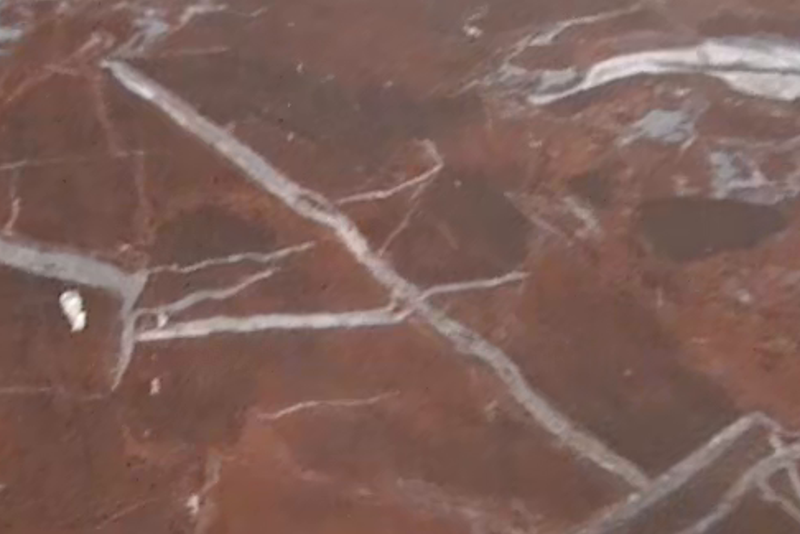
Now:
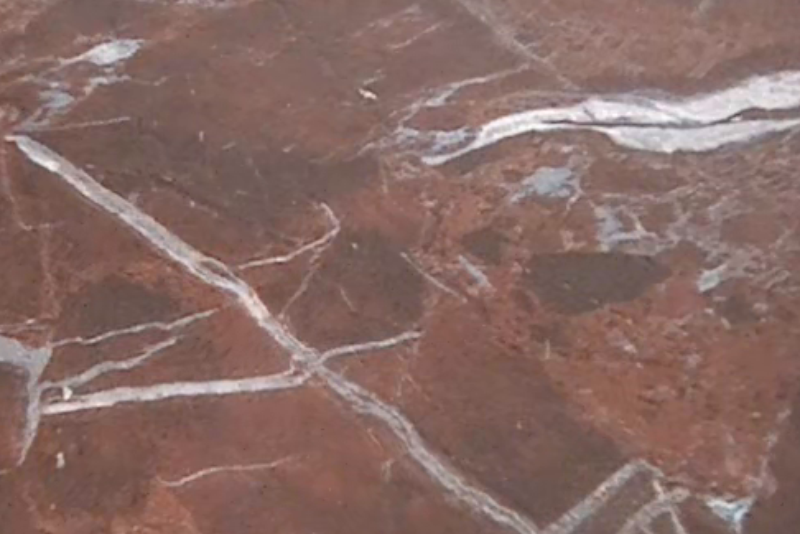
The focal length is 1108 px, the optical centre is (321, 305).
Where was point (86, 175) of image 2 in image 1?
[182, 103]
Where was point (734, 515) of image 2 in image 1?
out of view
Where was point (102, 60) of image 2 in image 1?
out of view
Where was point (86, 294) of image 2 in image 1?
[181, 222]
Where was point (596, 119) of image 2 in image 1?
[712, 63]
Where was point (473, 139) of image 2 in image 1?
[581, 79]
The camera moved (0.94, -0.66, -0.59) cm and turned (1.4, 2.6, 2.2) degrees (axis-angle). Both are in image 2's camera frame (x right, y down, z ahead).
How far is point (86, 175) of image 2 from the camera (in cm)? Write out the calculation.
In image 1: (182, 103)
Lens distortion: small, but non-square pixels can throw off triangulation
Depth ≈ 24.2 cm
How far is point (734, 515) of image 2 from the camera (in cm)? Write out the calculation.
In image 1: out of view, so can't triangulate
Depth ≈ 19.1 cm
